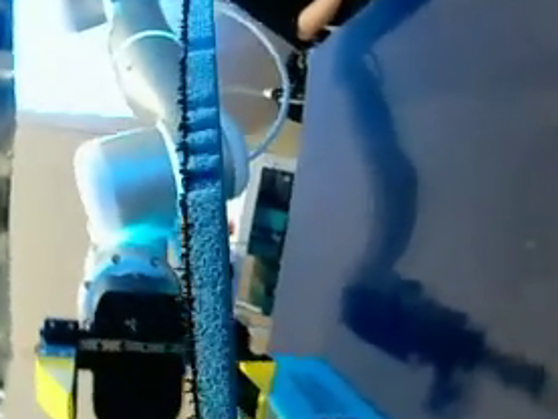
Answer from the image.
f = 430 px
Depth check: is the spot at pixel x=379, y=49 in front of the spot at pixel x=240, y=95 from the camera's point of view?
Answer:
Yes.
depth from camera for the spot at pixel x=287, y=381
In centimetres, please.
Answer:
The range from the camera to the spot at pixel x=287, y=381 is 57.1 cm.
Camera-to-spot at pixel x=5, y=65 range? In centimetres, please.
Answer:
Looking through the camera, the spot at pixel x=5, y=65 is about 478.6 cm away.
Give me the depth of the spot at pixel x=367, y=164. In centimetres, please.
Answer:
The image puts the spot at pixel x=367, y=164 at a depth of 67.5 cm.
